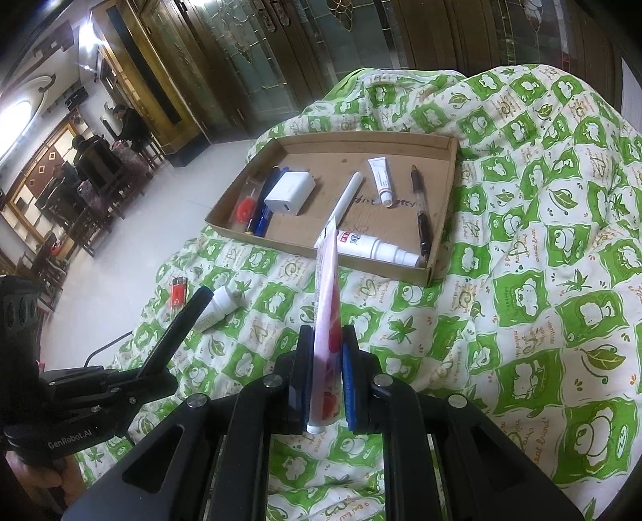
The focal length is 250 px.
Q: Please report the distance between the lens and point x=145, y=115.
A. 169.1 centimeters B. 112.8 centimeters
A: A
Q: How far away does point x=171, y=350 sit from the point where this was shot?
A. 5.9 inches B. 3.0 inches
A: A
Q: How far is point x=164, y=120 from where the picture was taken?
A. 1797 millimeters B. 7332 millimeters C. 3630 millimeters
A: A
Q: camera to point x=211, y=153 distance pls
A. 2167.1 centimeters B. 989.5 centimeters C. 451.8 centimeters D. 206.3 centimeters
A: D
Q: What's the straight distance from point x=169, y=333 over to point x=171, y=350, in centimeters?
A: 1.3 centimeters
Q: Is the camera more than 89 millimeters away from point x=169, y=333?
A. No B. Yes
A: B
